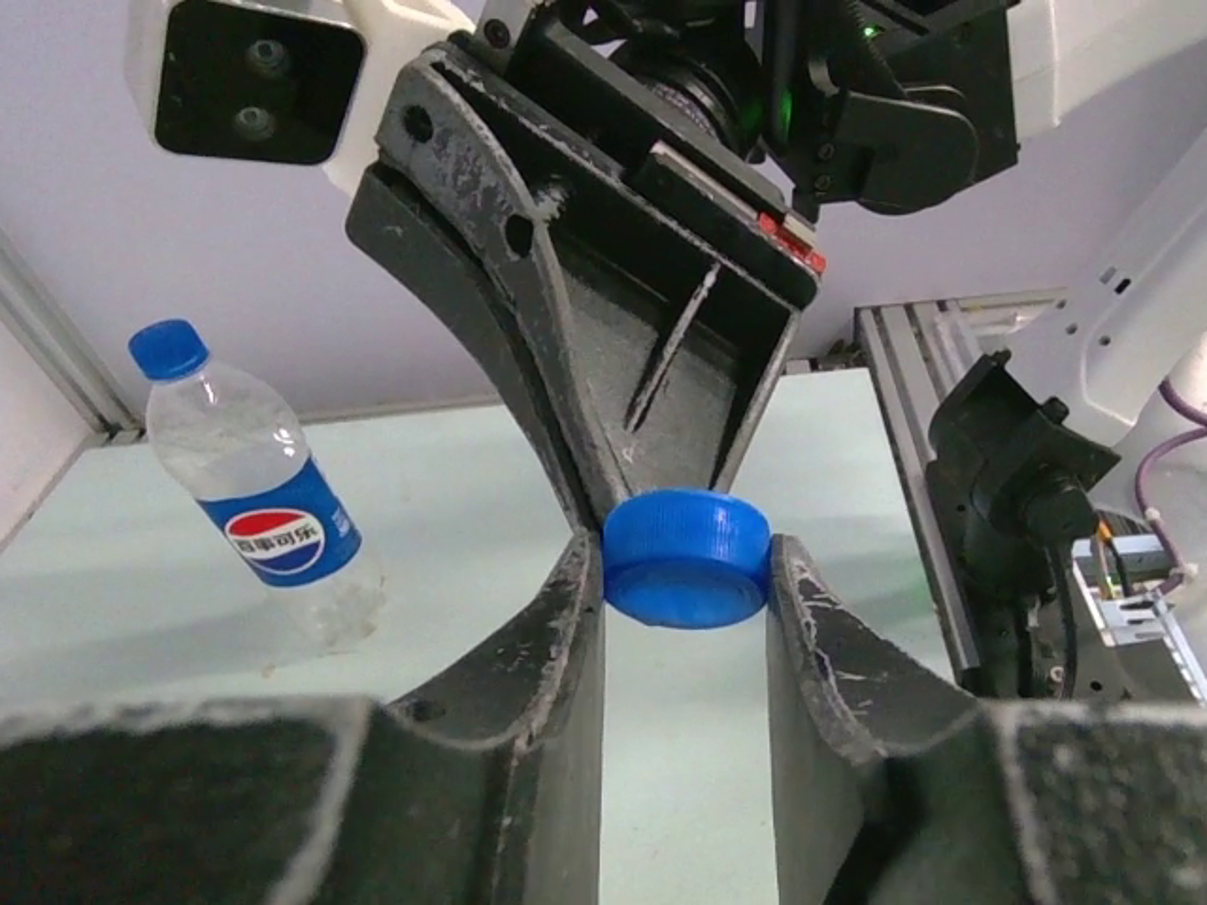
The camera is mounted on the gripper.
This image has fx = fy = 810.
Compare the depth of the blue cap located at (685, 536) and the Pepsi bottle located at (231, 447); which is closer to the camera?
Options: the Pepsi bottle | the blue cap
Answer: the blue cap
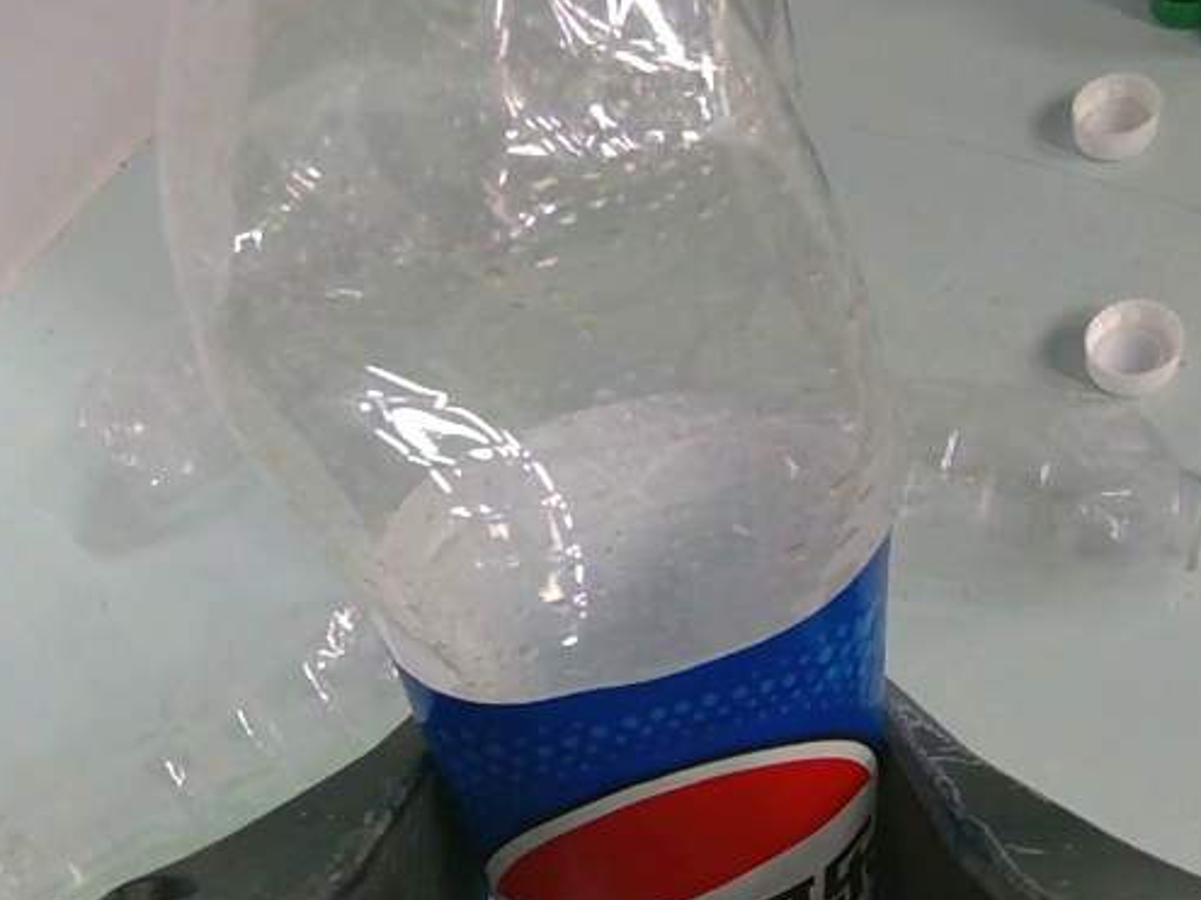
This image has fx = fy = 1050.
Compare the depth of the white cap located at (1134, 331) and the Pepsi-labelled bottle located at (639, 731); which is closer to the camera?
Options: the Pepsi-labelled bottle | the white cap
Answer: the Pepsi-labelled bottle
